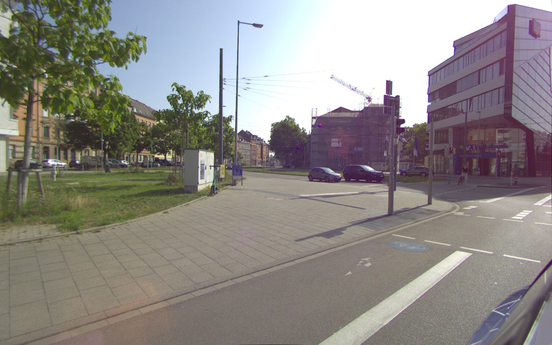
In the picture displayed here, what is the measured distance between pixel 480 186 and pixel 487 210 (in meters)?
13.5

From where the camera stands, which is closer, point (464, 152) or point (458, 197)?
point (458, 197)

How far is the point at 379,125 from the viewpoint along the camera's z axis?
67869 mm

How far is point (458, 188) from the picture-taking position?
20.3 metres

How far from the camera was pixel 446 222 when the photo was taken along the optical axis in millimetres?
8303

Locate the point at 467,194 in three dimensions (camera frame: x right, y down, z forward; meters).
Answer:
(11.32, 1.39, 16.58)

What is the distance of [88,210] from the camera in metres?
7.35

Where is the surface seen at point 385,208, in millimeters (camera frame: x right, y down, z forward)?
(4095, 1370, 10369)

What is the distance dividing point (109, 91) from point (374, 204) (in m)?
9.47

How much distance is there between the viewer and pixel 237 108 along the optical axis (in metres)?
18.1

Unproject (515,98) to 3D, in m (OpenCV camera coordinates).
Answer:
(31.06, -8.70, 36.44)

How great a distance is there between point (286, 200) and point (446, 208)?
20.3 ft

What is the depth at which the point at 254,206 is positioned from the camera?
9228mm

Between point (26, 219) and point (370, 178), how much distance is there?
2697 centimetres

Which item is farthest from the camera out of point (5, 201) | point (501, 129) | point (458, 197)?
point (501, 129)

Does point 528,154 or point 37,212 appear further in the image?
point 528,154

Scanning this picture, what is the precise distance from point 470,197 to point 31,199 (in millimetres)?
18278

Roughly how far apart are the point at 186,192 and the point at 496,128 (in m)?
54.6

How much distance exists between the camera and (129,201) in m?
9.38

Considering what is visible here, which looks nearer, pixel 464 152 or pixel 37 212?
pixel 37 212

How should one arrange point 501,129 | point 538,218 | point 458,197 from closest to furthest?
point 538,218, point 458,197, point 501,129

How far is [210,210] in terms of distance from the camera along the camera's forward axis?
8233 millimetres

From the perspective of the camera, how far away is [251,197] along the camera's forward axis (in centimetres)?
1148
